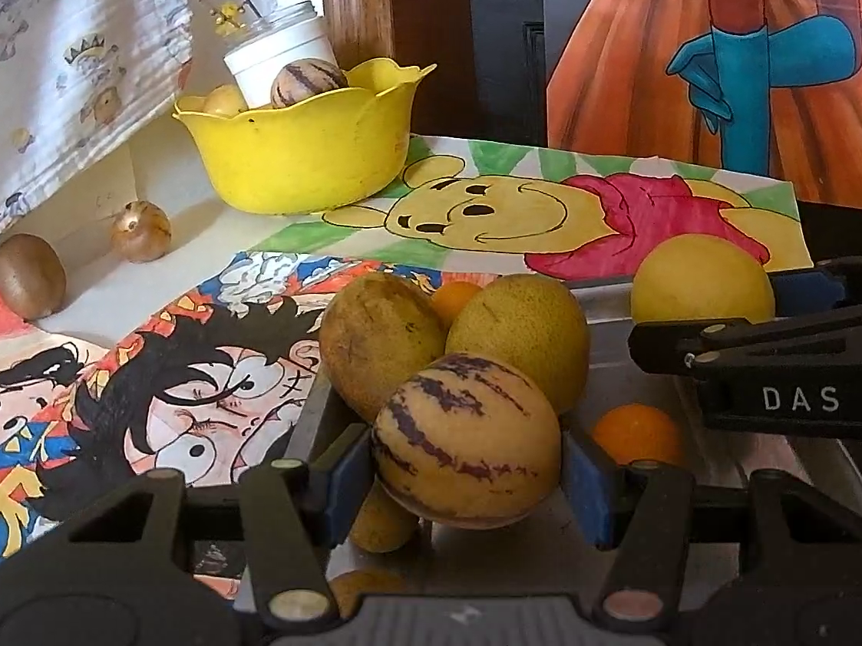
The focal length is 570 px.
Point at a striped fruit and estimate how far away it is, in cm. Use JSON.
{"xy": [467, 436], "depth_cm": 13.4}
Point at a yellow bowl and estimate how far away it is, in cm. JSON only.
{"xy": [335, 149], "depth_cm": 37.9}
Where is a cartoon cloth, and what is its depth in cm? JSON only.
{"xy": [11, 48], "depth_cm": 26.8}
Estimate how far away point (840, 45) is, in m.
0.537
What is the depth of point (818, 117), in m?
0.591
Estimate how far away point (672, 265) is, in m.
0.197
